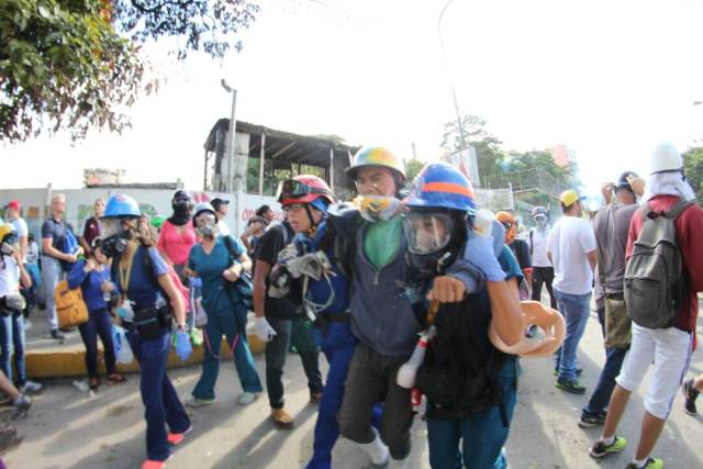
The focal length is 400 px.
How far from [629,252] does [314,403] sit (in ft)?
9.25

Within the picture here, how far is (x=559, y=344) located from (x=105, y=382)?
4.47 meters

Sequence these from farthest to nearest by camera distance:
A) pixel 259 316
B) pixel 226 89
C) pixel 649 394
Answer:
pixel 226 89 → pixel 259 316 → pixel 649 394

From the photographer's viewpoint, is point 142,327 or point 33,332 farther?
point 33,332

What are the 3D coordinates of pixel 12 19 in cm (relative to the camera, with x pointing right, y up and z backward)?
(-239, 152, -283)

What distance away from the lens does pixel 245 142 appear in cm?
1359

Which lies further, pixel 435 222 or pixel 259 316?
pixel 259 316

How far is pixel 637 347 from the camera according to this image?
254 cm

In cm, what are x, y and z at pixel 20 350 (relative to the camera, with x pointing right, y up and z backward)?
(-323, -114, -391)

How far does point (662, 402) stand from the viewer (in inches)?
93.4

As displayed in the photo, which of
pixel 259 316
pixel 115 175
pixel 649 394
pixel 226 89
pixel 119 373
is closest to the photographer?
pixel 649 394

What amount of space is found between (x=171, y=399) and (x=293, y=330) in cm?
106

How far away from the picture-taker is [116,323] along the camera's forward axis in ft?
9.34

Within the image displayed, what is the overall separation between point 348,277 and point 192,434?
6.80ft

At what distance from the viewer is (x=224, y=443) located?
310 centimetres

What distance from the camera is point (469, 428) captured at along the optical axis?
1.80 metres

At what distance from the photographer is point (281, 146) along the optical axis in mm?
15414

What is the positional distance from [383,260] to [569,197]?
3.05m

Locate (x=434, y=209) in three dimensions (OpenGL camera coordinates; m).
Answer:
(0.32, 0.10, -1.55)

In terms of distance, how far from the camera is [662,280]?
2.26 m

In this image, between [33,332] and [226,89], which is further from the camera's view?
[226,89]

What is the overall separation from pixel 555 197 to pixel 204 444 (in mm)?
43174

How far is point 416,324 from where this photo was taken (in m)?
2.02
